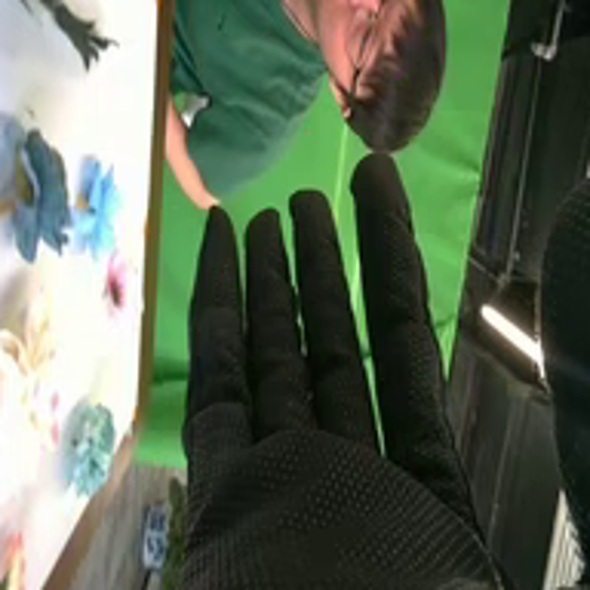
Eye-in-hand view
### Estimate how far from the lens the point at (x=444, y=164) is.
Approx. 145 centimetres.

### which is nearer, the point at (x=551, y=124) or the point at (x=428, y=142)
The point at (x=428, y=142).

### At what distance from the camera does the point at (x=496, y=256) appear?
Approx. 270 centimetres.

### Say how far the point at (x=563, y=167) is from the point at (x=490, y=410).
Approx. 107 centimetres.

